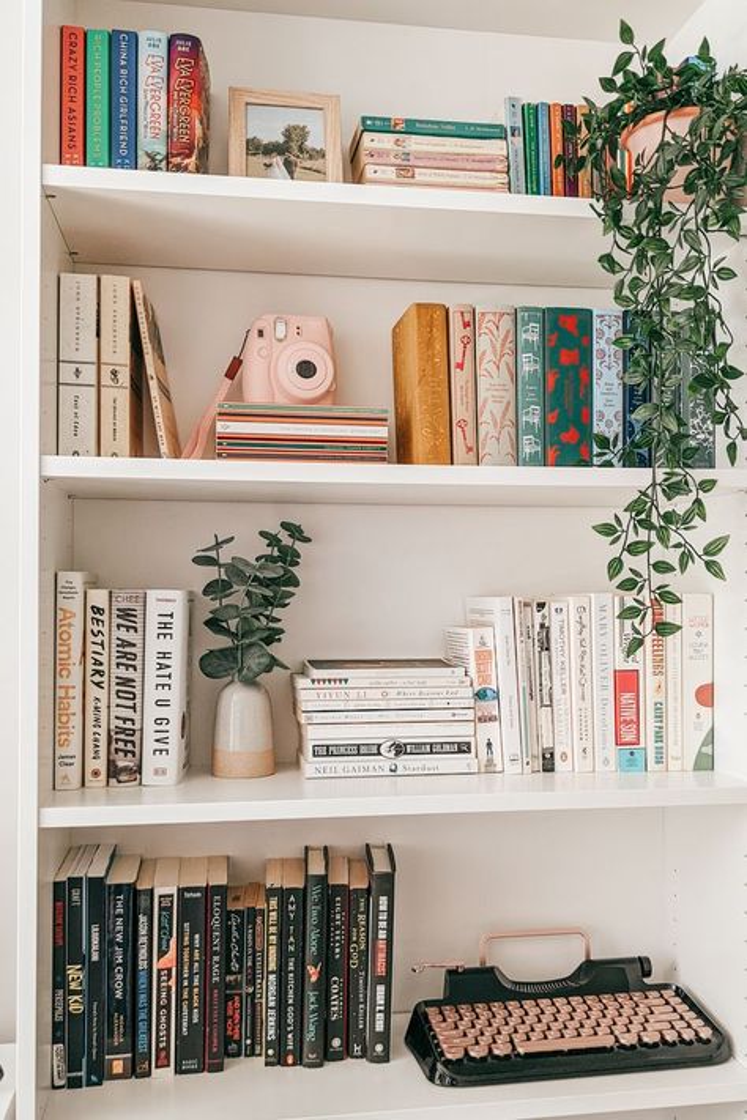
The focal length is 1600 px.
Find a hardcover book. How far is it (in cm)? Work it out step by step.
Position in the image: (95, 964)
Edges: (92, 1084), (101, 845)
Size in the image = sqrt((101 - 92)^2 + (1084 - 845)^2) = 239 px
True size: about 26.7 cm
Distance = focal length * true size / size in the image = 1600 * 26.7 / 239 = 178.7 cm
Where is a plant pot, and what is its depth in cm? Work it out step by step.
Position in the image: (243, 733)
Edges: (241, 777), (245, 684)
Size in the image = sqrt((245 - 241)^2 + (777 - 684)^2) = 93 px
True size: about 10.7 cm
Distance = focal length * true size / size in the image = 1600 * 10.7 / 93 = 184.1 cm
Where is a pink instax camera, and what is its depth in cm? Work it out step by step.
Position in the image: (289, 361)
Edges: (245, 399), (330, 326)
Size in the image = sqrt((330 - 245)^2 + (399 - 326)^2) = 112 px
True size: about 13.0 cm
Distance = focal length * true size / size in the image = 1600 * 13.0 / 112 = 185.7 cm
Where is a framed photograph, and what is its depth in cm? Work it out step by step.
Position in the image: (284, 136)
Edges: (229, 123), (341, 147)
Size in the image = sqrt((341 - 229)^2 + (147 - 123)^2) = 115 px
True size: about 13.0 cm
Distance = focal length * true size / size in the image = 1600 * 13.0 / 115 = 180.9 cm
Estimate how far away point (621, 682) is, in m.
1.895
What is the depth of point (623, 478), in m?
1.791
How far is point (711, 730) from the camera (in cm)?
190.2
